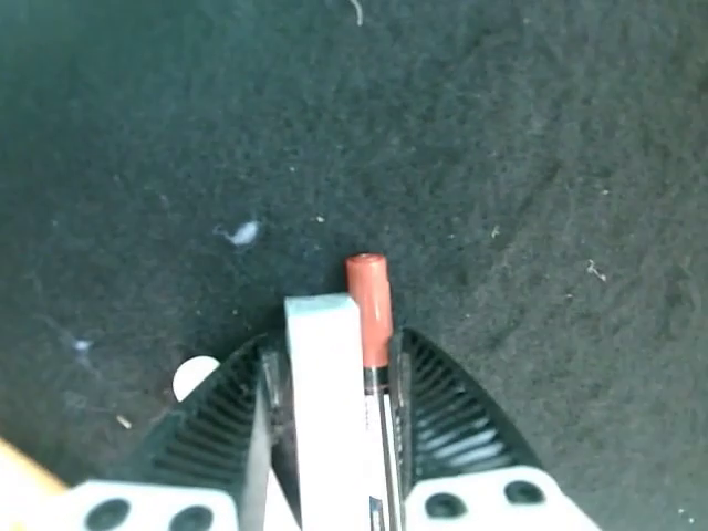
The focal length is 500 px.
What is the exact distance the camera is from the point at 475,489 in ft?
0.260

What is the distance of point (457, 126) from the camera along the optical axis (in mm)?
129

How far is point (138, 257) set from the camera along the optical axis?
120 millimetres

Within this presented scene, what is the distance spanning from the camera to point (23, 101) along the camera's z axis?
4.15 inches

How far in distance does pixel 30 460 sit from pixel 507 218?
0.447ft

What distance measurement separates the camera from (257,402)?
0.102m

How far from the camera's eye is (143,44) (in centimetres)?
11.0

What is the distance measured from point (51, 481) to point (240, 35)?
11.7 cm

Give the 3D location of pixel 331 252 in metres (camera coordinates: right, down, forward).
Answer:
(-0.005, -0.001, 0.129)

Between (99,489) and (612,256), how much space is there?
0.452ft

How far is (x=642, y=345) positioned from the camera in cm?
15.4

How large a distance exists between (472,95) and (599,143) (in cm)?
3.8

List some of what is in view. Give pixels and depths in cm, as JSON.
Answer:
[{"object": "red-capped pen", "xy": [367, 292], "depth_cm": 12.3}]

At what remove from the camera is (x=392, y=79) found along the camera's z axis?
0.123 m

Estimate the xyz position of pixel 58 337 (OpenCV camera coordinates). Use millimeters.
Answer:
(-69, 19, 119)
